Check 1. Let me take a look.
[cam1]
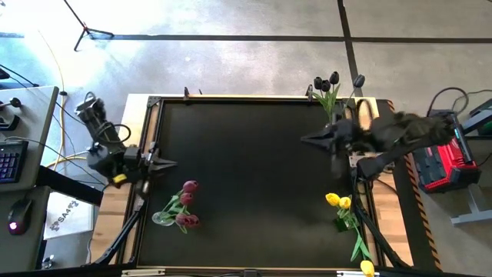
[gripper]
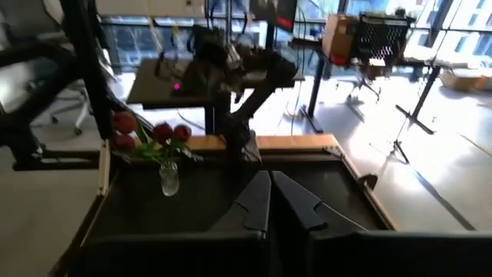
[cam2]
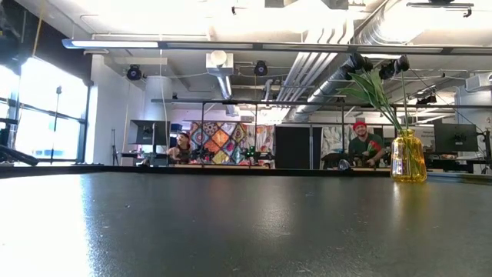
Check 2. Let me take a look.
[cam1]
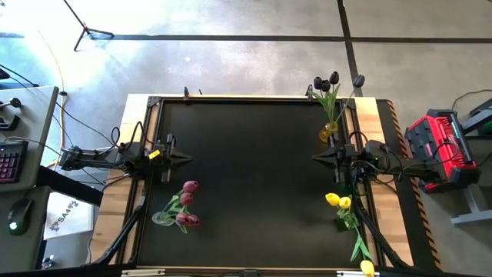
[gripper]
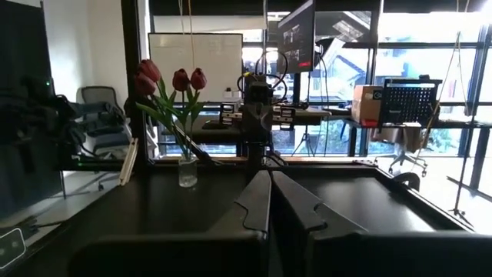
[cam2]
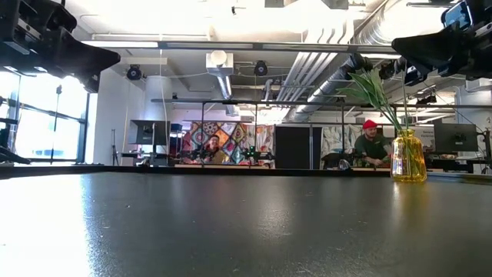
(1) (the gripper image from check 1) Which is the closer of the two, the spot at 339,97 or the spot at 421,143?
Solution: the spot at 421,143
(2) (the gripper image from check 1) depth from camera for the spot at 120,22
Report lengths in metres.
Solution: roughly 2.98 m
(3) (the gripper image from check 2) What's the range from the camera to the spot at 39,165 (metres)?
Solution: roughly 2.34 m
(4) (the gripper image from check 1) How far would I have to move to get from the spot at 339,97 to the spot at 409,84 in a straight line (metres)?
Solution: roughly 1.40 m
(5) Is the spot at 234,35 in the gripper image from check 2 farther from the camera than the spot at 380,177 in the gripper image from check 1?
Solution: yes
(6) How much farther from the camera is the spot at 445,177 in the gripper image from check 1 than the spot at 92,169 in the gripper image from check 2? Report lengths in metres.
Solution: 1.47 m
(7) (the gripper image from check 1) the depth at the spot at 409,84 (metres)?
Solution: roughly 4.04 m
